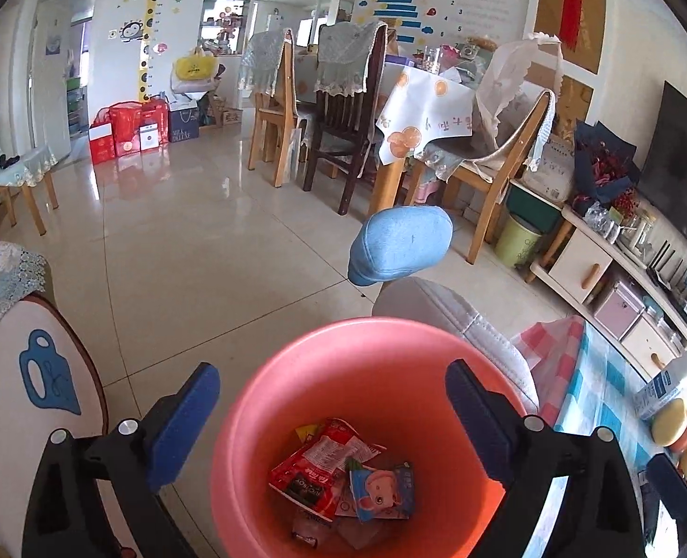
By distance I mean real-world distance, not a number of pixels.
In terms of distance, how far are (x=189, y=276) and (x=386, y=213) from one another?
2.515 ft

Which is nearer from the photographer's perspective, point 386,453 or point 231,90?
point 386,453

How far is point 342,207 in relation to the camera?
4.514 ft

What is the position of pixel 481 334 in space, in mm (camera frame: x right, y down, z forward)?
(151, 59, 287)

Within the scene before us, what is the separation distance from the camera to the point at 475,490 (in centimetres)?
17.8

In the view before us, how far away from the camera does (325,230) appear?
4.157ft

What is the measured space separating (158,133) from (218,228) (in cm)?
168.1

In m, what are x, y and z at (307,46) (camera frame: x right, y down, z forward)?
(-0.186, -1.274, 1.196)

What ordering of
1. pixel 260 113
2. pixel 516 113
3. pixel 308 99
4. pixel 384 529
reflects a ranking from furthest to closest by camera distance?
pixel 260 113 → pixel 308 99 → pixel 516 113 → pixel 384 529

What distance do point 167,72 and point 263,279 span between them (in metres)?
2.517

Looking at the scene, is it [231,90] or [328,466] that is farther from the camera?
[231,90]

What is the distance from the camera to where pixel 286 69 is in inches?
43.71

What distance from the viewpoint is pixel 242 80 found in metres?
1.290

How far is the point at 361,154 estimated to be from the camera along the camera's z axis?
1208 mm

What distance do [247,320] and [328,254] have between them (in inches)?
17.49

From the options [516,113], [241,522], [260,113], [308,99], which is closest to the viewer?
[241,522]

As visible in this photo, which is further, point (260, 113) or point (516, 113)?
point (260, 113)

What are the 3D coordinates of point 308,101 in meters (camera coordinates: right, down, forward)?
(-0.185, -0.962, 1.352)

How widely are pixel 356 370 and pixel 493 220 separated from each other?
151.0 centimetres

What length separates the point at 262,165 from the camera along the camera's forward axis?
5.821ft

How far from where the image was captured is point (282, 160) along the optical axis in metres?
1.451

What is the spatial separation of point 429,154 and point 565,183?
2.393 ft

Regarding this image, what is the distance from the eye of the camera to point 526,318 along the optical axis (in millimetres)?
1074
